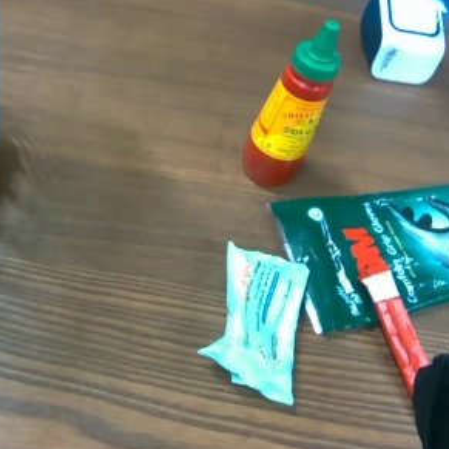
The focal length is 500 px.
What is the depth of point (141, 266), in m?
0.451
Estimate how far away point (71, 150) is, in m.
0.513
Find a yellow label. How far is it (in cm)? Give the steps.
Position in the image: (286, 124)
Endpoints: (261, 110), (312, 135)
Size in pixels = sqrt((312 - 261)**2 + (135 - 110)**2) = 57 px
Actual size ~ 5.4 cm
Distance = focal length * actual size / size in pixels = 500 * 5.4 / 57 = 47.4 cm
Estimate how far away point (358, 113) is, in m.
0.626
